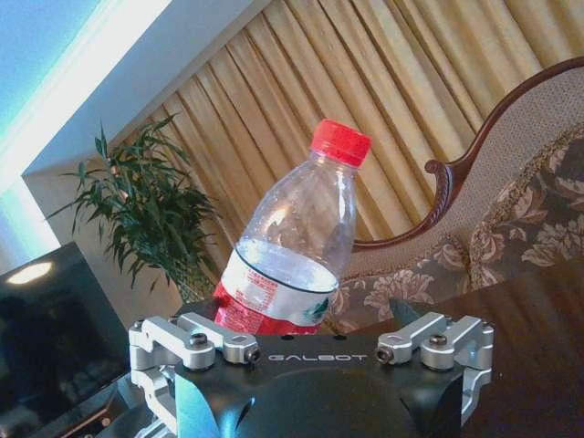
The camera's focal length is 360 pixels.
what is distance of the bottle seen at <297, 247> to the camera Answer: 195 mm.
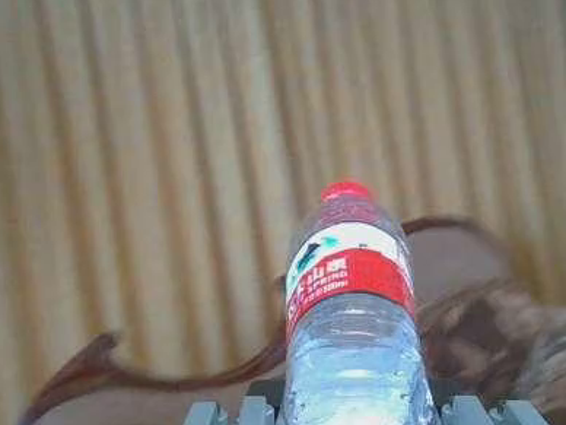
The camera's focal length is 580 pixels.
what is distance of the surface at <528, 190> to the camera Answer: 2549 mm.
